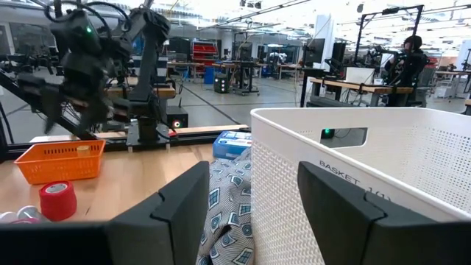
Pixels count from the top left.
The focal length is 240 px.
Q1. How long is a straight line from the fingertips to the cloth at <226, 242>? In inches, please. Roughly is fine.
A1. 6 in in a straight line.

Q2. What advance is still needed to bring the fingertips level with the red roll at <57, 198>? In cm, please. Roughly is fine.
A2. 22 cm ahead.

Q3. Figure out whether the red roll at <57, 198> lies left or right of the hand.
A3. Pretty sure it's left.

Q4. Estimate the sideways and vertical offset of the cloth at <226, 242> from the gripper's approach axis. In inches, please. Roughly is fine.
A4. The gripper should go 1 in left and 5 in down.

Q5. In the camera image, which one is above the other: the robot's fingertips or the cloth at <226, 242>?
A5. The robot's fingertips appear above the cloth at <226, 242> in the camera image.

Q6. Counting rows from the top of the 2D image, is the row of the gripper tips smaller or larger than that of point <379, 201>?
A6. The row number is smaller for the gripper tips.

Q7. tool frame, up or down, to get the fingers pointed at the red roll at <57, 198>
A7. Move the gripper down.

